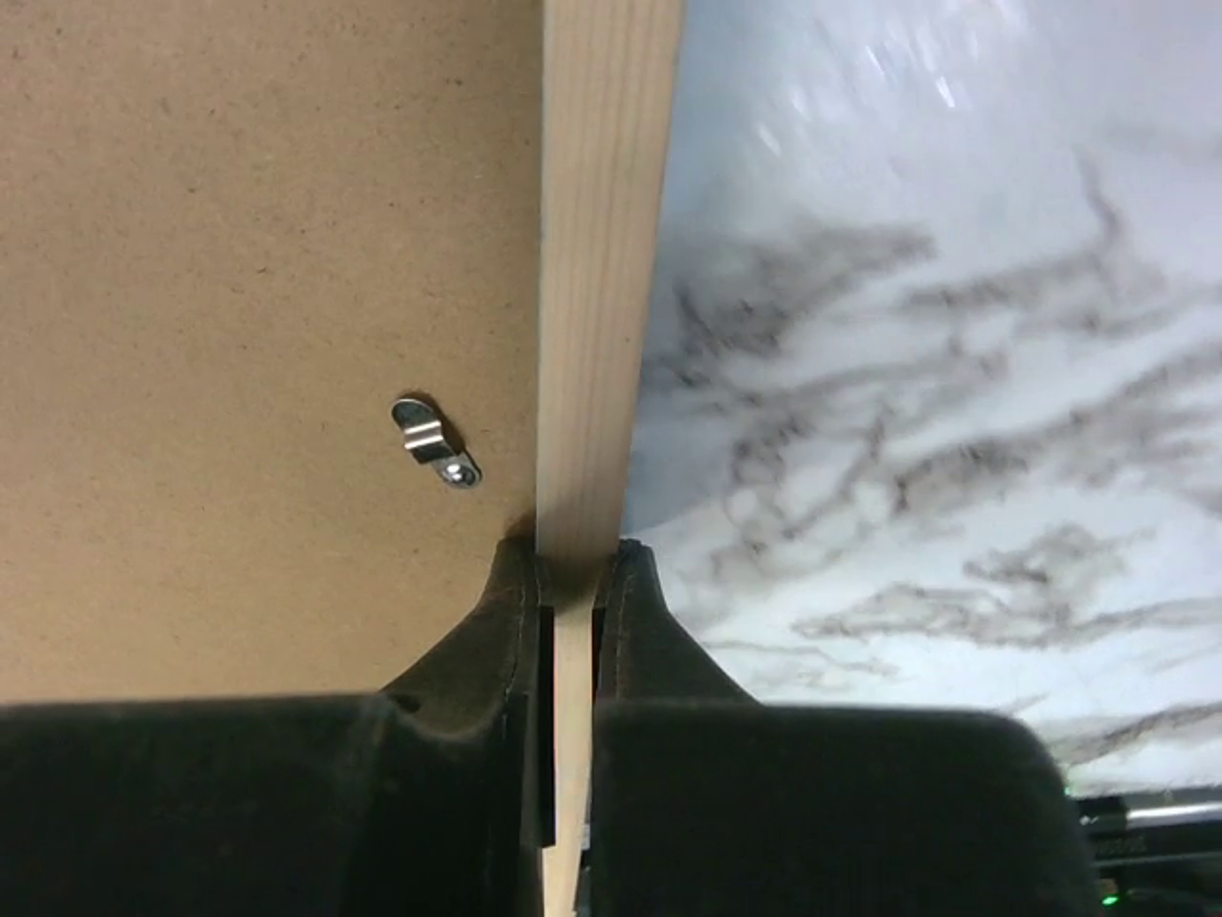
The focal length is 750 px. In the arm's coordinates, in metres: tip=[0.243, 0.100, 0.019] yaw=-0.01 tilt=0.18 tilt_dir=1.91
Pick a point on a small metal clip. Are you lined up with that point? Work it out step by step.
Small metal clip: pixel (430, 444)
Spot straight below the gripper: (588, 534)
Offset right in the image ≈ -0.027 m
Offset up in the image ≈ 0.027 m
Image right, in the arm's axes = (cos(yaw), sin(yaw)) = (cos(-0.01), sin(-0.01)) = (1.000, -0.010)
Image up, in the arm's axes = (-sin(yaw), cos(yaw)) = (0.010, 1.000)
Move = offset right * image right + offset up * image up = -0.027 * (1.000, -0.010) + 0.027 * (0.010, 1.000) = (-0.027, 0.027) m
Target = tip + move = (0.243, 0.100) + (-0.027, 0.027) = (0.216, 0.127) m
Distance to move = sqrt((-0.027)^2 + 0.027^2) = 0.038 m
Lined up (within 0.02 m)? 0.038 >= 0.02, so no
